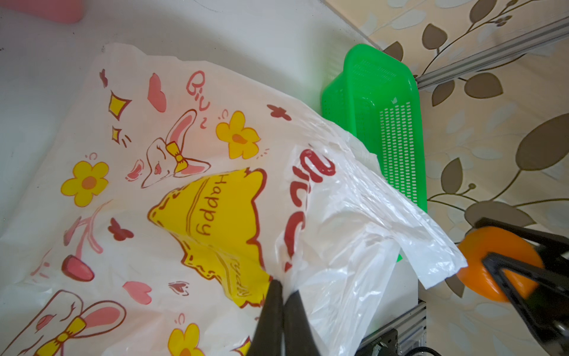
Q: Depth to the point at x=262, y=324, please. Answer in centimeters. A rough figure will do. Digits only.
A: 7
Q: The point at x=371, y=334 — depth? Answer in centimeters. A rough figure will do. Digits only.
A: 49
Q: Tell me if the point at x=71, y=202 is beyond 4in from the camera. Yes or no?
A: Yes.
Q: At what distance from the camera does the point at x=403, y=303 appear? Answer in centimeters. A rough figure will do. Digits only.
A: 58
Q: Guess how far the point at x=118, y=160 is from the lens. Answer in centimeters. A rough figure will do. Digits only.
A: 20
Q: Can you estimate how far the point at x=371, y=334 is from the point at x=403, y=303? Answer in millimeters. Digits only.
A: 168
